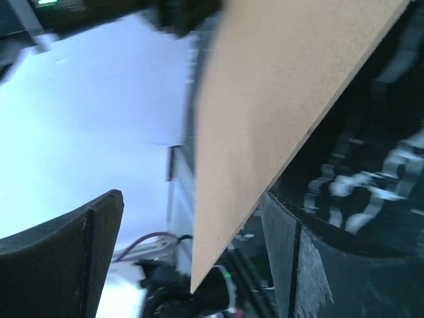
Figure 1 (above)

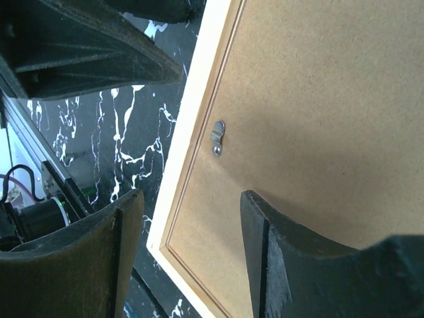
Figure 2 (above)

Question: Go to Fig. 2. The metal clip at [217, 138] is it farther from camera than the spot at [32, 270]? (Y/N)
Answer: Y

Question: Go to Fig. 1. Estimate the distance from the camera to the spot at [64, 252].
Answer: about 84 millimeters

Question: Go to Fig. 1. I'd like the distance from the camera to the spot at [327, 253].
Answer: about 71 millimeters

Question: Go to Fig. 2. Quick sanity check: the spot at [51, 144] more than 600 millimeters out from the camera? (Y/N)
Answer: N

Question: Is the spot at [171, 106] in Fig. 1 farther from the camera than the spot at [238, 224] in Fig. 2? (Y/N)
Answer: Y

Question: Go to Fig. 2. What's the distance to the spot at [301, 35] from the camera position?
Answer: about 124 millimeters

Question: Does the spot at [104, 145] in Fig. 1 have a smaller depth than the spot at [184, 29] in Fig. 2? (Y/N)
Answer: N

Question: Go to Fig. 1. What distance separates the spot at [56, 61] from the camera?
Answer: about 452 millimeters

